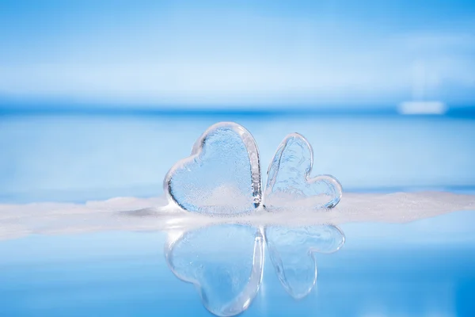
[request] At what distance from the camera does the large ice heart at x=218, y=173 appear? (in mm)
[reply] 417
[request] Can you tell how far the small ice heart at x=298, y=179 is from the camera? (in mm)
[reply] 427
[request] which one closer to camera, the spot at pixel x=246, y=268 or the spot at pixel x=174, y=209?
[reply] spot at pixel x=246, y=268
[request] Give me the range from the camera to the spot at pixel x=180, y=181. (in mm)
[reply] 416
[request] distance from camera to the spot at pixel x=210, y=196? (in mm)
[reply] 419
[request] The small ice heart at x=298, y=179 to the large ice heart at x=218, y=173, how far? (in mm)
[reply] 41
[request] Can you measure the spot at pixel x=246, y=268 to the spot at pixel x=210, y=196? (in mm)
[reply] 80
